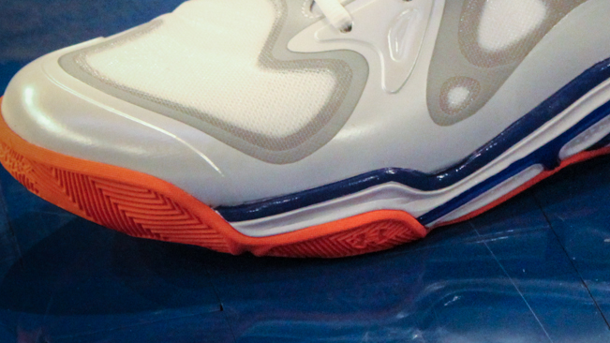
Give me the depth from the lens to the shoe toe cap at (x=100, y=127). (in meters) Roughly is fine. 0.65 m
